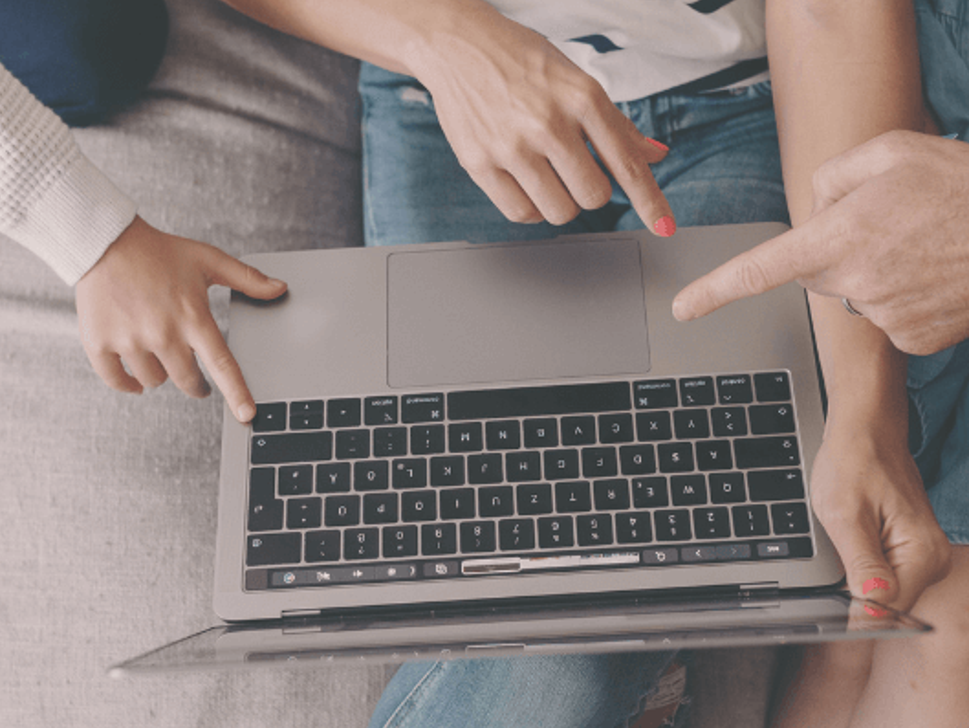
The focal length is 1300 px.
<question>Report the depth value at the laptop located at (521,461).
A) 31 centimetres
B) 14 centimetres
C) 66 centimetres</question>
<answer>C) 66 centimetres</answer>
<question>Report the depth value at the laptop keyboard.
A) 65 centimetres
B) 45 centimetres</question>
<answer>A) 65 centimetres</answer>
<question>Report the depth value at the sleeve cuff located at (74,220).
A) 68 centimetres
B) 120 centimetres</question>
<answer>A) 68 centimetres</answer>
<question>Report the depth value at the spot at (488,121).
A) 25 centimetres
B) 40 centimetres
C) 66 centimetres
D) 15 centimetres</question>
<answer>C) 66 centimetres</answer>
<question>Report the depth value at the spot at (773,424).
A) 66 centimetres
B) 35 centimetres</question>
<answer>A) 66 centimetres</answer>
